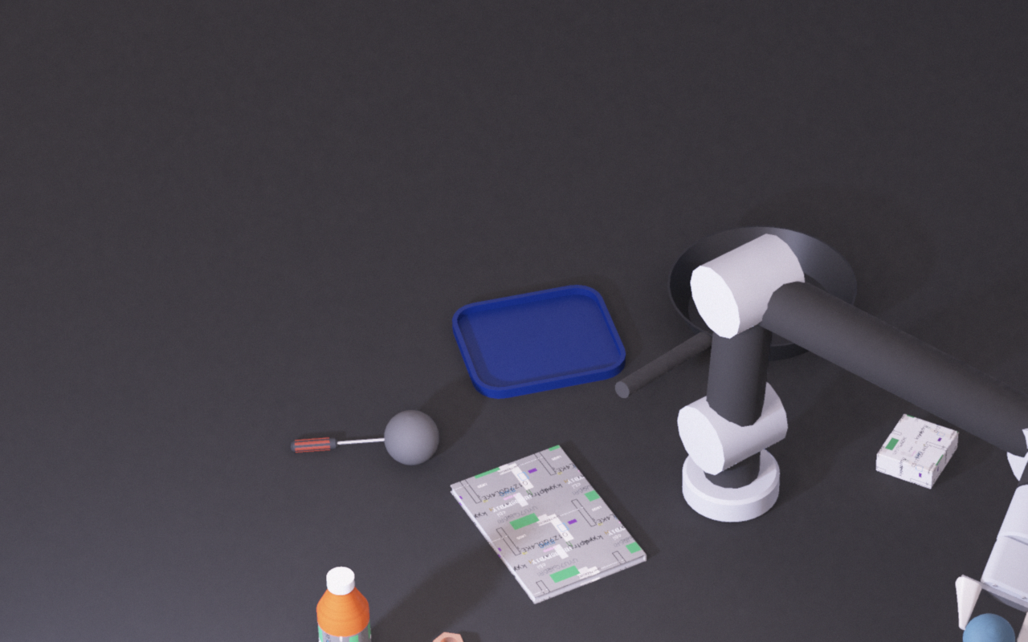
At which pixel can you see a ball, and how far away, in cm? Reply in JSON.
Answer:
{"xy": [411, 437], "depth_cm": 398.8}

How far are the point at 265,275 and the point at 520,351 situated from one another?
0.368 metres

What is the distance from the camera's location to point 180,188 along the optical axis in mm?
4458

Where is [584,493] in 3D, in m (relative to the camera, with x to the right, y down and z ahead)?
(0.084, 0.206, 3.973)

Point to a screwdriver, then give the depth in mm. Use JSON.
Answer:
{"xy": [323, 444], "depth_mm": 4047}

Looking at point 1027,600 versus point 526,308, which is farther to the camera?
point 526,308

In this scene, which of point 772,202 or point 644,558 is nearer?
point 644,558

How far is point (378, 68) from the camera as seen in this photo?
4.656 metres

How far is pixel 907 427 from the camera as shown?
13.203 ft

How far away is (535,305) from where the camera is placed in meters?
4.252

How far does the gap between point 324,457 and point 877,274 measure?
77.5 centimetres

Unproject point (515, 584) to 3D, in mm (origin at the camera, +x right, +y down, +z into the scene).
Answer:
(1, 307, 3873)

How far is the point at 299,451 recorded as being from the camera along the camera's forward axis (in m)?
4.050

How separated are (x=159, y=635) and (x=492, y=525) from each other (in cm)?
41.6

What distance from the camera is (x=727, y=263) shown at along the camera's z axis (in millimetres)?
3721

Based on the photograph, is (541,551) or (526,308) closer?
(541,551)

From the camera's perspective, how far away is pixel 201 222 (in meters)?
4.401

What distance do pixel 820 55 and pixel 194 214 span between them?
3.007ft

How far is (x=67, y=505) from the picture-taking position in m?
3.992
